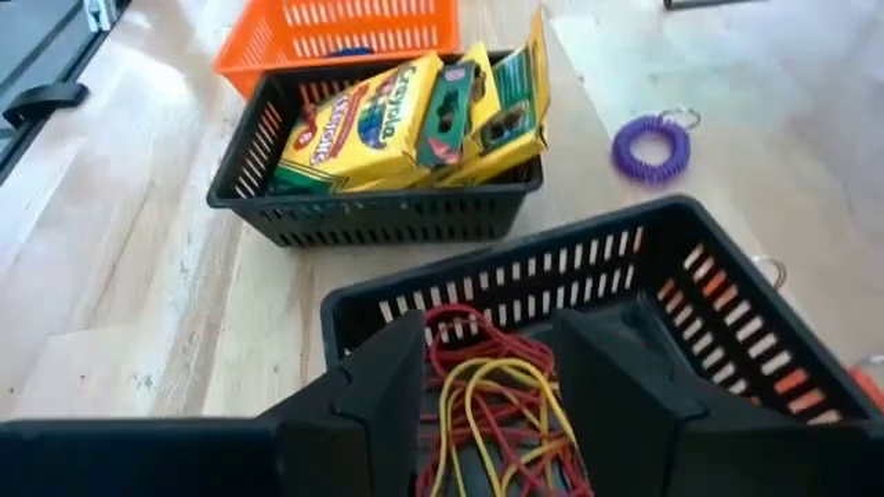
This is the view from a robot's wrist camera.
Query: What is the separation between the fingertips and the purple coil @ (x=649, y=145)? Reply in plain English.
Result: roughly 22.2 centimetres
